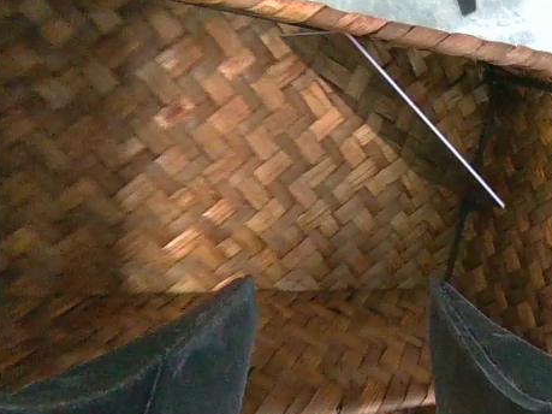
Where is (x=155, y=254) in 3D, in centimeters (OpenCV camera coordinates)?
(-4.4, 1.8, 20.4)

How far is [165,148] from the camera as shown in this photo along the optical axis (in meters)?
0.192

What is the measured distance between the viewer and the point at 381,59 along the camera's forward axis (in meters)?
0.201

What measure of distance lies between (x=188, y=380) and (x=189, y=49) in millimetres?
124

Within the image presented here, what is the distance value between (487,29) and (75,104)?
6.34 inches

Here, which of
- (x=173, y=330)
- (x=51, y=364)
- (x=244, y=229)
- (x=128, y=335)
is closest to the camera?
(x=173, y=330)

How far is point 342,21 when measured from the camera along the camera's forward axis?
115mm

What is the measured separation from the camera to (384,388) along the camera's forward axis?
0.535 feet

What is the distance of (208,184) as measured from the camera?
20.1cm

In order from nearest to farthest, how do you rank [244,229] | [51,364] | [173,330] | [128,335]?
[173,330] < [51,364] < [128,335] < [244,229]

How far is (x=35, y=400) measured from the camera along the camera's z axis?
0.225ft

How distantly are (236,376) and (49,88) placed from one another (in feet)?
0.367

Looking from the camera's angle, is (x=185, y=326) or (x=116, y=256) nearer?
(x=185, y=326)

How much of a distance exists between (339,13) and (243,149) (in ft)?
0.297

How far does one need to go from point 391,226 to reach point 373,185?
0.072 feet

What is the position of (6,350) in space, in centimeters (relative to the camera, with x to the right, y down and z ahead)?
(-7.9, 4.3, 16.6)

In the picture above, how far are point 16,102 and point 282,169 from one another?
0.089 meters

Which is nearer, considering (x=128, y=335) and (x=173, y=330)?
(x=173, y=330)

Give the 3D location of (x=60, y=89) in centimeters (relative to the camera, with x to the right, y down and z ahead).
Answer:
(-6.7, -3.7, 17.8)

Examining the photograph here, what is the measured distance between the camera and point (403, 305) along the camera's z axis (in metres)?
0.222

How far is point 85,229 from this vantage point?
19.4 centimetres

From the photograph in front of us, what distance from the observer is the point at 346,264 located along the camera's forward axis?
227 millimetres

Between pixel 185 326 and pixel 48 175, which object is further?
pixel 48 175
